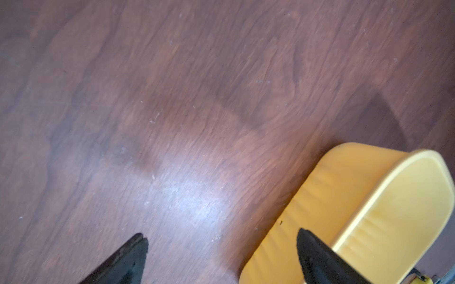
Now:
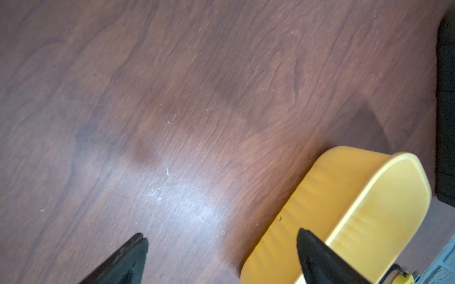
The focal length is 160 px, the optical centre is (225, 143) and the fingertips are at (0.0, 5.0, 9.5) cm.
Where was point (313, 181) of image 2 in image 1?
[317, 182]
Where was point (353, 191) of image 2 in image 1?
[362, 194]
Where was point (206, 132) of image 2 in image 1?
[194, 131]
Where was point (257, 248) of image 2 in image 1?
[256, 253]
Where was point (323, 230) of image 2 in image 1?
[329, 235]
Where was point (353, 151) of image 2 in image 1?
[363, 148]
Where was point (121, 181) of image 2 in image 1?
[104, 185]
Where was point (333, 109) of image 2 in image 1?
[339, 102]
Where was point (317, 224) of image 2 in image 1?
[321, 228]
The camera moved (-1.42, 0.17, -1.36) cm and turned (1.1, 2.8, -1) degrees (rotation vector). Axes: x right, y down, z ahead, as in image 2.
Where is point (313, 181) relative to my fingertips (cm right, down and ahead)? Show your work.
Same point in image 1: (317, 182)
Lens distortion: small
Without the rotation = (317, 182) rotated by (-1.1, -2.8, 1) degrees = (307, 186)
Parallax in x = 307 − 313 = -6 px, too small to triangulate
Depth ≈ 18.5 cm
Right of the camera ≈ 10.3 cm
Down from the camera ≈ 4.1 cm
From the fingertips = (right, down, depth) − fingertips = (10.3, 4.1, 18.5) − (0.0, 5.0, 9.5) = (10.3, -0.9, 9.0) cm
If I closed now, would that point be between the fingertips? no
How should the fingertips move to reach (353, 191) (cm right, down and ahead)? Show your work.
Same point in image 1: (362, 194)
Lens distortion: small
Without the rotation = (362, 194) rotated by (-1.1, -2.8, 1) degrees = (349, 198)
Parallax in y = 198 − 191 = 7 px, too small to triangulate
Depth ≈ 15.4 cm
Right of the camera ≈ 12.4 cm
Down from the camera ≈ 4.3 cm
From the fingertips = (right, down, depth) − fingertips = (12.4, 4.3, 15.4) − (0.0, 5.0, 9.5) = (12.4, -0.7, 5.9) cm
If I closed now, would that point be between the fingertips? no
